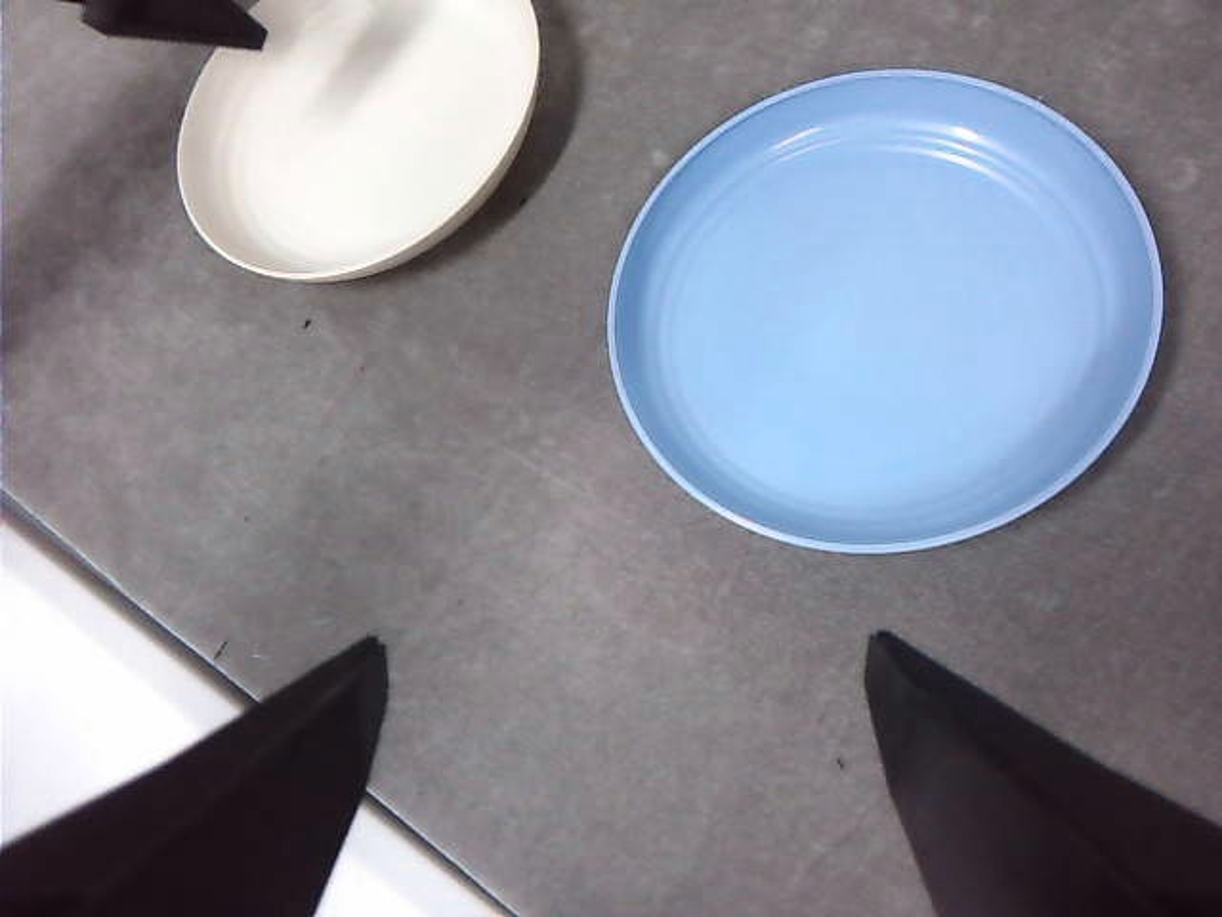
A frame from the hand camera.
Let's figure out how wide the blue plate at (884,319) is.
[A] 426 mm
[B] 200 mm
[B] 200 mm
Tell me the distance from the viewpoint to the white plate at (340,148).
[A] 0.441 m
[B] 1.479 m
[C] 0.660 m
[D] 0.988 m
[A] 0.441 m
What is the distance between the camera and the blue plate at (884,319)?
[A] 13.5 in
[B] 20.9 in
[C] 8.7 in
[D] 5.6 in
[A] 13.5 in
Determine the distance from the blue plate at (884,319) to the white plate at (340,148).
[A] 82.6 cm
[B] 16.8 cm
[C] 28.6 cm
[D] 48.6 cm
[C] 28.6 cm
